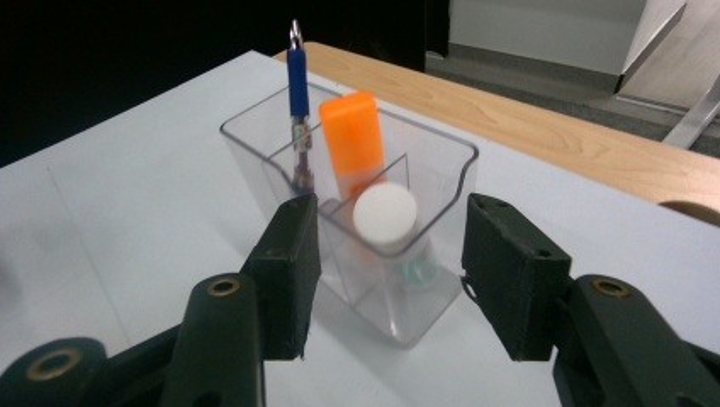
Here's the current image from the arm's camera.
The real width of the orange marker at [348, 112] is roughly 0.025 m.
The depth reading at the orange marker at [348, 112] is 0.161 m.
